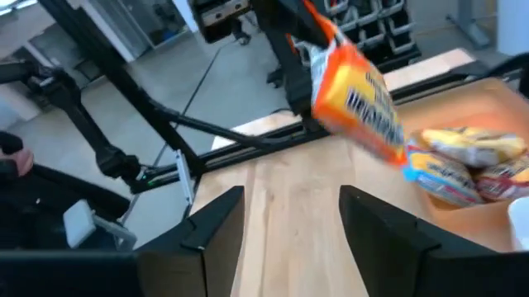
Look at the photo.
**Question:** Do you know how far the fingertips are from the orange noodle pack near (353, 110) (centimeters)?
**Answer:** 11.3 cm

